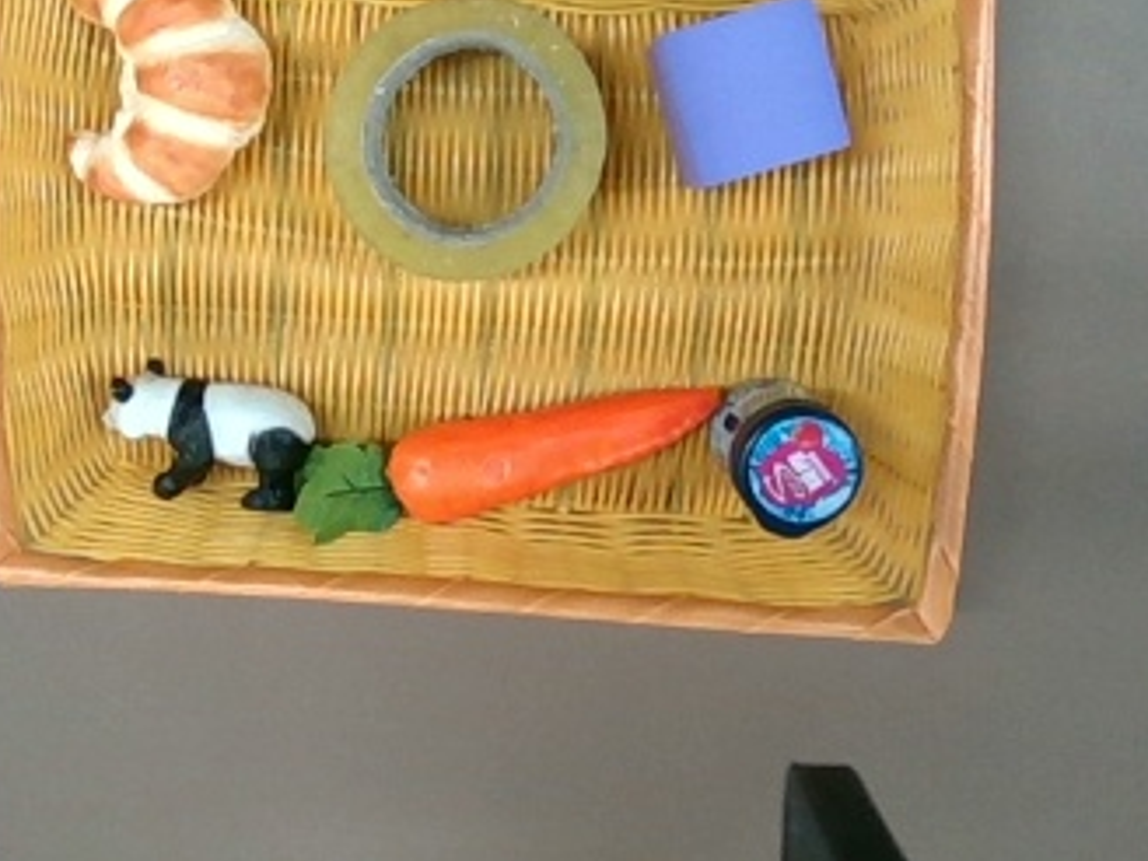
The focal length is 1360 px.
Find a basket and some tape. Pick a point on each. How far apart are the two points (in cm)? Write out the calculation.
Basket: at (827, 274), depth ≈ 57.9 cm
Tape: at (470, 22), depth ≈ 53.0 cm
Difference in the image plane ≈ 18.0 cm
Depth difference = 57.9 − 53.0 = 4.9 cm
Distance = √(difference in the image plane² + depth difference²) = √(18.0² + 4.9²) = 18.7 cm
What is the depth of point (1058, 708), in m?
0.608
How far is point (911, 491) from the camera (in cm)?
55.2
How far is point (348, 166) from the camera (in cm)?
54.6
